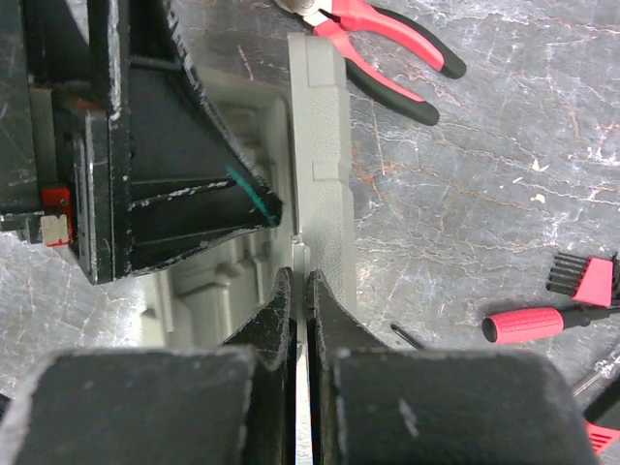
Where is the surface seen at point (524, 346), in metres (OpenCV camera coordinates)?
(0.174, 0.090, 0.302)

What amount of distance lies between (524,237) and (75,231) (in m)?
0.298

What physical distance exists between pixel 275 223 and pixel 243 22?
187 millimetres

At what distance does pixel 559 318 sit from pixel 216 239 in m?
0.267

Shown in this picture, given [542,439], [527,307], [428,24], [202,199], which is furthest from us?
[527,307]

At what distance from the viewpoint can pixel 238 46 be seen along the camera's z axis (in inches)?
10.98

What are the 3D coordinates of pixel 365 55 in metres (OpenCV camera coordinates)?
(0.042, -0.132, 0.279)

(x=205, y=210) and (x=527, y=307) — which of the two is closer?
(x=205, y=210)

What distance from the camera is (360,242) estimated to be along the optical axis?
0.961 feet

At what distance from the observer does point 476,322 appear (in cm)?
30.0

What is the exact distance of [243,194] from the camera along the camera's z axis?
153mm

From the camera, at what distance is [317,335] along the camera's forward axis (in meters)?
0.086

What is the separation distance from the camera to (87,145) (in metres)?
0.096

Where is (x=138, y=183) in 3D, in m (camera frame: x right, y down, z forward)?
(-0.053, -0.016, 0.118)

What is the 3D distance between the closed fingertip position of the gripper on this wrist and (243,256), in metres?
0.081

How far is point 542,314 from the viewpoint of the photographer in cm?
28.2

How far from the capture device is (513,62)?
280 millimetres

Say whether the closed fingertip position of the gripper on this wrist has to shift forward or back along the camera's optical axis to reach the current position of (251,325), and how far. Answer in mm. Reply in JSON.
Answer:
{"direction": "back", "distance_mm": 58}

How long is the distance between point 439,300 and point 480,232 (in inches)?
2.41

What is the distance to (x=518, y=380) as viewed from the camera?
33mm

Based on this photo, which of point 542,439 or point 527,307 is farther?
point 527,307

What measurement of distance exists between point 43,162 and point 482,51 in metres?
0.290

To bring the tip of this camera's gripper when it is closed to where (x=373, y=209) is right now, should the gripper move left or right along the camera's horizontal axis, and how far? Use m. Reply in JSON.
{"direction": "right", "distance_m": 0.052}

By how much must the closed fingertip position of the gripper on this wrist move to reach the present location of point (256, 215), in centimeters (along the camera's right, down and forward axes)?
(-2.0, -2.5, 1.2)

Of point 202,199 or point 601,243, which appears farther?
point 601,243

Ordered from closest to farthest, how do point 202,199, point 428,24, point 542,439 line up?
1. point 542,439
2. point 202,199
3. point 428,24

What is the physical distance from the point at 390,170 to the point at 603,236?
17.5cm
